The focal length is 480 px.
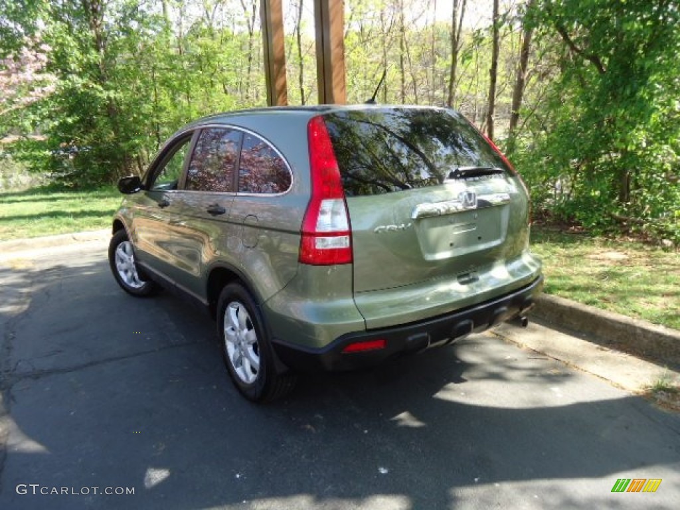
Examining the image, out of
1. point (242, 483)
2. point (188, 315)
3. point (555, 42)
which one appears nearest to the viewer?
point (242, 483)

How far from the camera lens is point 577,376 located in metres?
3.13

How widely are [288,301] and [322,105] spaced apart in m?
1.25

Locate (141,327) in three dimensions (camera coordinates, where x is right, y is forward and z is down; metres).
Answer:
(-1.79, 4.32, 0.65)

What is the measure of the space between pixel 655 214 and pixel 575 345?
2871mm

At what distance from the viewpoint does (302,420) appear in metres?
2.82

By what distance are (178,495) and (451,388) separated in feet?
5.63

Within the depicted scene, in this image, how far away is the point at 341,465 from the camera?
95.6 inches

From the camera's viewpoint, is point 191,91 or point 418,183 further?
point 191,91

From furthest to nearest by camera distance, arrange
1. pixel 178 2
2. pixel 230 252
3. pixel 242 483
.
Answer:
pixel 178 2 → pixel 230 252 → pixel 242 483

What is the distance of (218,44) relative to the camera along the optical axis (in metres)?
14.1

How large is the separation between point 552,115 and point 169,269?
18.5ft

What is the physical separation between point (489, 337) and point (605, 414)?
3.84ft

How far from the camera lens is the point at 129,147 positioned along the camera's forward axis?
14.3 m

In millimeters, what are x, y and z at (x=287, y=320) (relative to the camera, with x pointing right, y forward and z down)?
(-275, 2486, 340)

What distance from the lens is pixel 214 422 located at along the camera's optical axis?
9.30 feet

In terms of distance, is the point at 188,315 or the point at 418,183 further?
the point at 188,315

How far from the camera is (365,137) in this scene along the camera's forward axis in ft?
8.65

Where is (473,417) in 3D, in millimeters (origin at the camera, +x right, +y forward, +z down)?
(773, 2760, 938)

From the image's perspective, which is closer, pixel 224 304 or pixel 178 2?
pixel 224 304

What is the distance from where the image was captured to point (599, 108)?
529 cm

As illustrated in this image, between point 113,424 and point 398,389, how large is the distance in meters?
1.75

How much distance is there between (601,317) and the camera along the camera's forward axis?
3.62 meters
